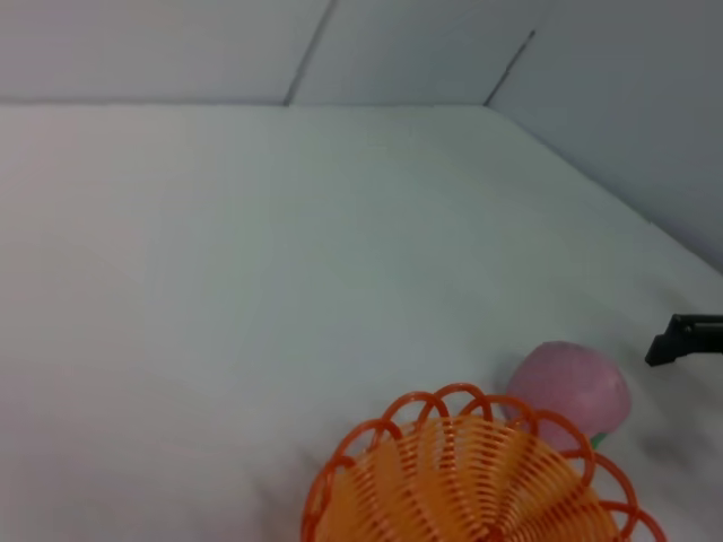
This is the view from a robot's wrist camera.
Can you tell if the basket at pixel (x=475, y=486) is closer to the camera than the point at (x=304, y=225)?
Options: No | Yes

Yes

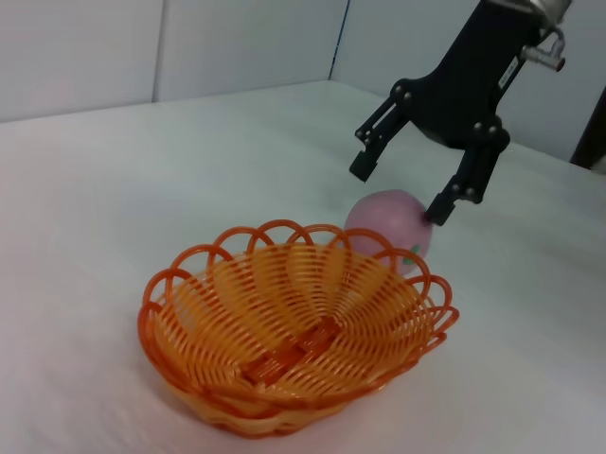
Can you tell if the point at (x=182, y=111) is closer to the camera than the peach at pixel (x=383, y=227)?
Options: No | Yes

No

